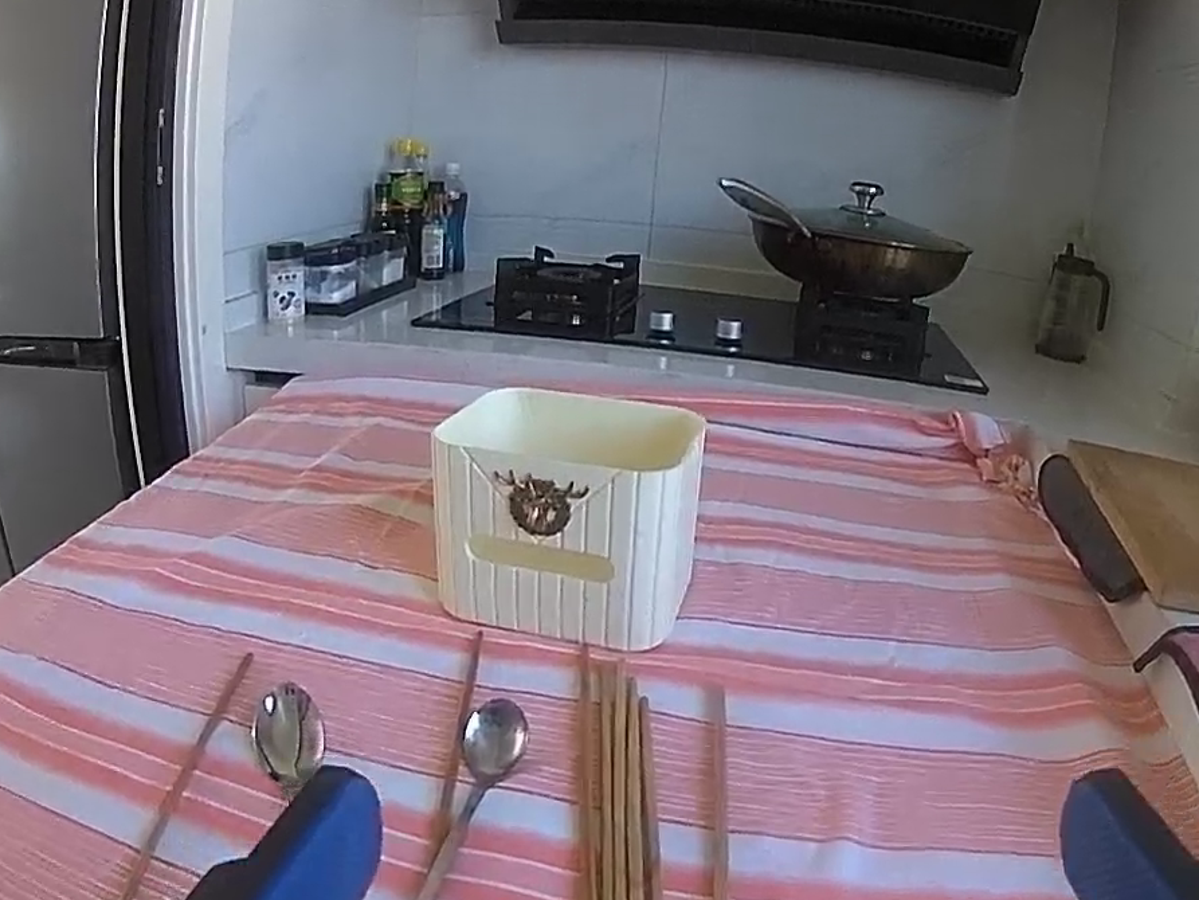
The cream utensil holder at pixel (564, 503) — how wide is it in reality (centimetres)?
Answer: Around 16.5 centimetres
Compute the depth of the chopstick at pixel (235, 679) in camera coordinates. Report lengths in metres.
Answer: Around 0.437 metres
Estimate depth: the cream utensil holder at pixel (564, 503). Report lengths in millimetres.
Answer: Around 480 millimetres
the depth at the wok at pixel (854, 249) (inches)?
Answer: Around 39.4 inches
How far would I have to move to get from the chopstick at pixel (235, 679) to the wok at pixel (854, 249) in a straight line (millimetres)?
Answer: Around 857 millimetres
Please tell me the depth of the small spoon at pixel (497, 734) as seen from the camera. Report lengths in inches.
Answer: Around 16.2 inches
